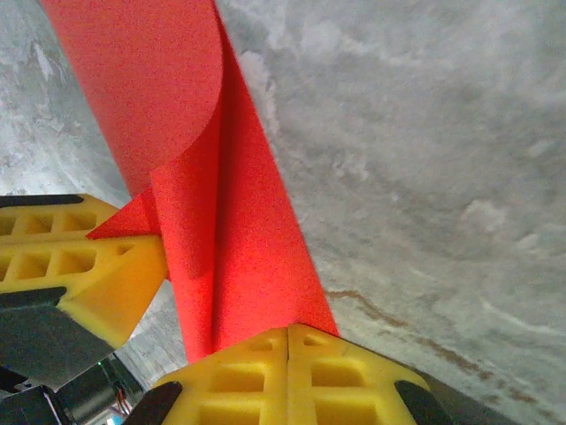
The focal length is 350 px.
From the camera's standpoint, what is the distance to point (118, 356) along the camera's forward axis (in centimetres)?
42.4

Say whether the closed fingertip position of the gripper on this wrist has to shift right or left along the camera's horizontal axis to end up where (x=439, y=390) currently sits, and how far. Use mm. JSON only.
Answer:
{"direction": "right", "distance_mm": 28}

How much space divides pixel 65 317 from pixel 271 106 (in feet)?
0.298

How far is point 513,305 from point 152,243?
0.110 metres

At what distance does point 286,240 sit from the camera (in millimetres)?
82

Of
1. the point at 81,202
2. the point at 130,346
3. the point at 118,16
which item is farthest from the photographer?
the point at 130,346

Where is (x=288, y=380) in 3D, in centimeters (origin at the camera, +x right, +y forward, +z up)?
(0.1, 6.5, -3.1)

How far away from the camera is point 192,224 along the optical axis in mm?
95

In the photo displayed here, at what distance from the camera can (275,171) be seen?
0.075 m

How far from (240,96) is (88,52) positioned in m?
0.087

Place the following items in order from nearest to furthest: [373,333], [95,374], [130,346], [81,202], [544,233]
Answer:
[544,233] → [373,333] → [81,202] → [130,346] → [95,374]

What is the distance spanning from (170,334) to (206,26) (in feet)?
0.561

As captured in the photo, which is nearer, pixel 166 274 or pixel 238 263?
pixel 238 263

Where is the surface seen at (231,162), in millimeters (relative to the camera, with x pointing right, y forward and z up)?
(-13, 85, 12)

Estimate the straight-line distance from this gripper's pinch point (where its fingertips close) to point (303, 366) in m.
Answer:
0.024

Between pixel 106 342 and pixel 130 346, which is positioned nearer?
pixel 106 342

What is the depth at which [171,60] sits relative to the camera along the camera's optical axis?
3.50 inches

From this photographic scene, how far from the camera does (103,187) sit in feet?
0.598

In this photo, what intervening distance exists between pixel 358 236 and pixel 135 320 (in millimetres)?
97

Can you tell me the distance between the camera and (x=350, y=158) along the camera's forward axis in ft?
0.197

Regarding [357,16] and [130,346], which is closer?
[357,16]

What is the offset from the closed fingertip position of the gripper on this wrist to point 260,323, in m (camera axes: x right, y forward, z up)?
(-0.008, 0.013, 0.001)

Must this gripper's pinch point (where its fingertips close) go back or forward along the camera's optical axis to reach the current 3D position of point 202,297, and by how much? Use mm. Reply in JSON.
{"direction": "forward", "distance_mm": 23}

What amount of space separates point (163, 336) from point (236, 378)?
6.20 inches

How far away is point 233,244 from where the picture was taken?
9.9 cm

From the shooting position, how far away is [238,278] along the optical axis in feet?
0.343

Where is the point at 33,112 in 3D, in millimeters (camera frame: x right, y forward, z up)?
(-179, 244, 71)
